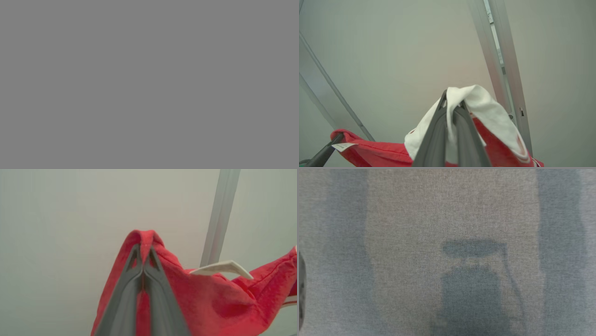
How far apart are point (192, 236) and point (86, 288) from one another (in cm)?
31.3

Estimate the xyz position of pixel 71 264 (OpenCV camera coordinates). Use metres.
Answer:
(-0.179, 0.028, 0.351)

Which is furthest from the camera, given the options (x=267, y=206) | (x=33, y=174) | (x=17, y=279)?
(x=267, y=206)

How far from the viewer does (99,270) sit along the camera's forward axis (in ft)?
1.268

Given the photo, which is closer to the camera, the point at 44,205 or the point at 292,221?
the point at 44,205

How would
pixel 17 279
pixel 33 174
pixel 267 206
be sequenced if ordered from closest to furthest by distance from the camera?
pixel 33 174, pixel 17 279, pixel 267 206

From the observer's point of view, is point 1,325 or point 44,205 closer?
point 44,205

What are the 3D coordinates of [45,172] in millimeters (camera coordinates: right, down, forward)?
(-195, -152, 268)

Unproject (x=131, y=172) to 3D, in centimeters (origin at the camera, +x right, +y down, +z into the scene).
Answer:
(-3.6, -16.9, 31.4)

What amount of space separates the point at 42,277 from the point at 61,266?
52mm

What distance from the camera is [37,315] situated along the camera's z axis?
386mm

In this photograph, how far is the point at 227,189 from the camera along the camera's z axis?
1.323ft

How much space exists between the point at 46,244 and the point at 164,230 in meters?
0.274

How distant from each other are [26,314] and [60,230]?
0.812ft

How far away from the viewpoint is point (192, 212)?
1.318ft

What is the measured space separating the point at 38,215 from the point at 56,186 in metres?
0.071

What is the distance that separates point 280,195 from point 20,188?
0.653 metres

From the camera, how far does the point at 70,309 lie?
0.411m

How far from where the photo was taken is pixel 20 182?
26.2 centimetres

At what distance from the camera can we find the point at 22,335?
398 mm

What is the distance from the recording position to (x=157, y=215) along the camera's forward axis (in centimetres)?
37.3

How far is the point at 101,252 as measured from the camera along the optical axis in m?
0.364

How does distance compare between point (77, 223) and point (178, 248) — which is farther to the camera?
point (178, 248)
